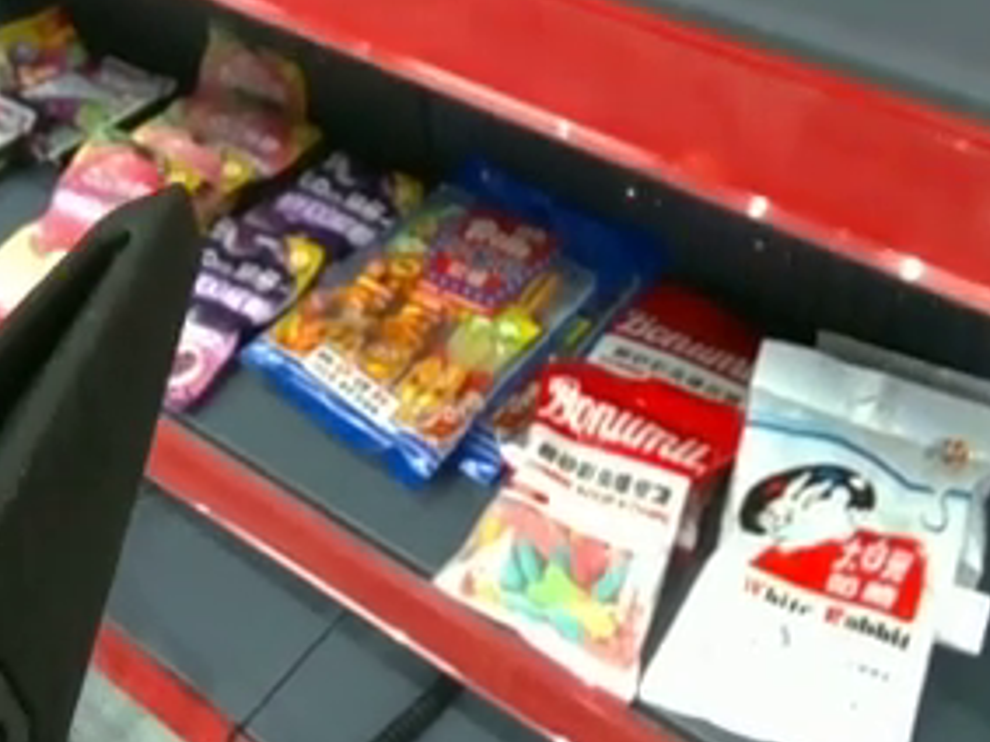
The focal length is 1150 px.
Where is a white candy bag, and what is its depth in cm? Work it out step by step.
Location: (795, 656)
Endpoints: (725, 520), (979, 608)
Apparent span = √((979 − 725)² + (608 − 520)²) = 269 px
Actual span ≈ 13.9 cm
Distance = focal length × actual span / apparent span = 1150 × 13.9 / 269 = 59.4 cm
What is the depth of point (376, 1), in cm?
35.4
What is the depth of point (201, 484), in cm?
73.8
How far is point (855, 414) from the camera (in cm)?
67.1
